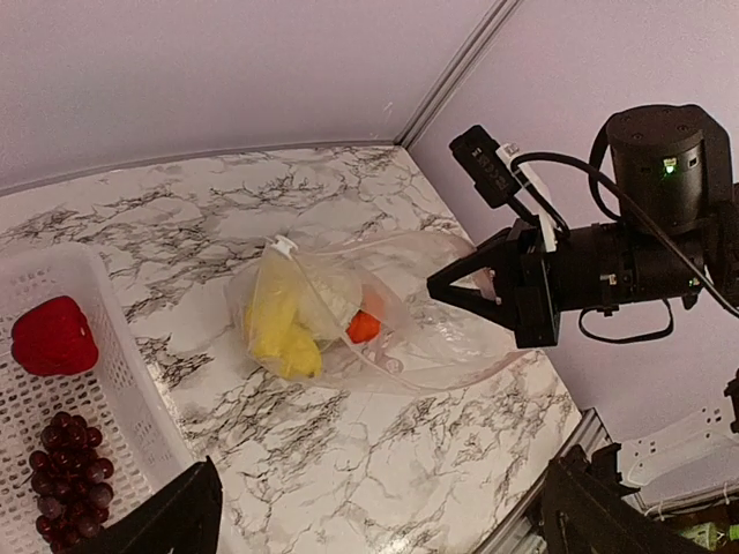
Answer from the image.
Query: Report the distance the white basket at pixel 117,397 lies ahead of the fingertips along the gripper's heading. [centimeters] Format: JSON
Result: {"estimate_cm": 18.5}
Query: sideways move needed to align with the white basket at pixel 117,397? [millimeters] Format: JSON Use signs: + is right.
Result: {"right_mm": -266}
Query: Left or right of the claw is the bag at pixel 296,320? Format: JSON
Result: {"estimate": "left"}
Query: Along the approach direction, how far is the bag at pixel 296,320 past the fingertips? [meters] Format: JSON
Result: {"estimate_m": 0.265}
